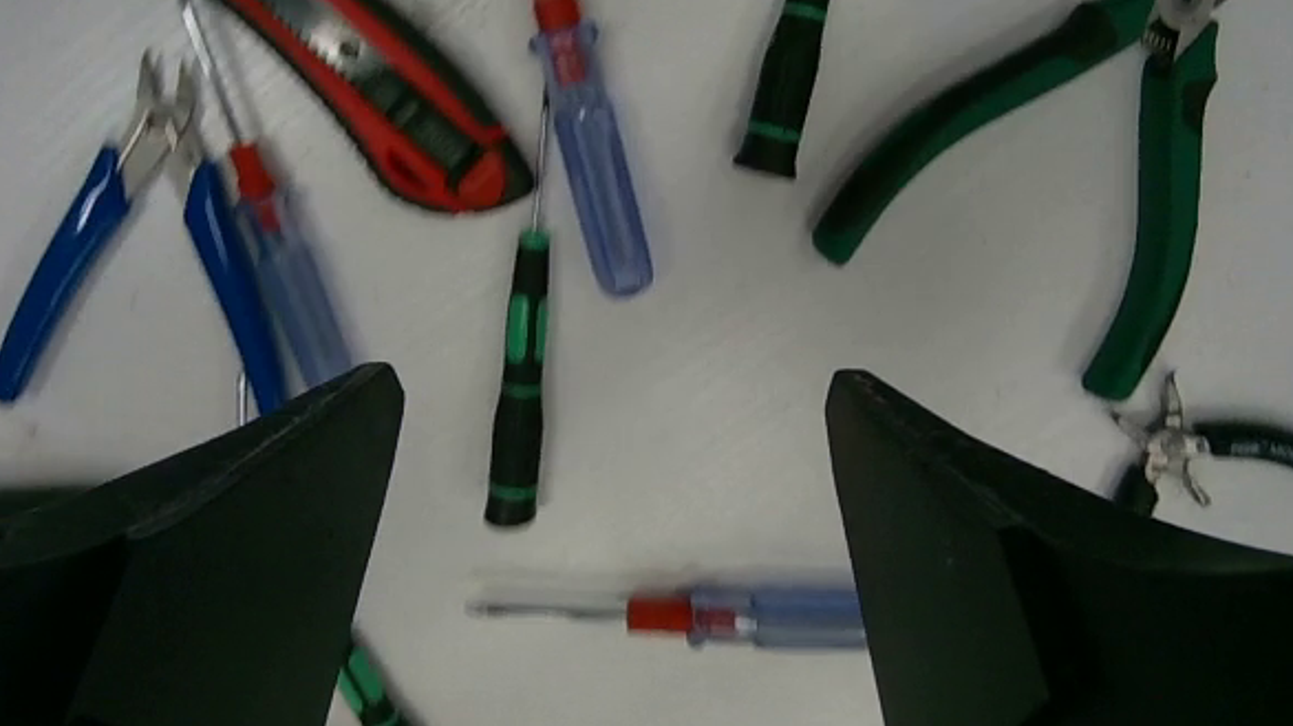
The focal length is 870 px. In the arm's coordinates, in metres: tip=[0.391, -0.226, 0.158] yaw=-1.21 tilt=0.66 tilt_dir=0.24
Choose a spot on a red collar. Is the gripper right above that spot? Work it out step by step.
Red collar: at (660, 614)
Going straight down, the gripper lands at: (588, 257)
Offset right in the image ≈ 0.024 m
Offset up in the image ≈ -0.127 m
Image right, in the arm's axes = (cos(yaw), sin(yaw)) = (cos(-1.21), sin(-1.21)) = (0.353, -0.936)
Image up, in the arm's axes = (-sin(yaw), cos(yaw)) = (0.936, 0.353)
Move = offset right * image right + offset up * image up = 0.024 * (0.353, -0.936) + (-0.127) * (0.936, 0.353) = (-0.110, -0.067) m
New position = tip + move = (0.391, -0.226) + (-0.110, -0.067) = (0.281, -0.293) m
Length of the move = sqrt((-0.110)^2 + (-0.067)^2) = 0.129 m
Lined up (within 0.02 m)? 0.129 >= 0.02, so no
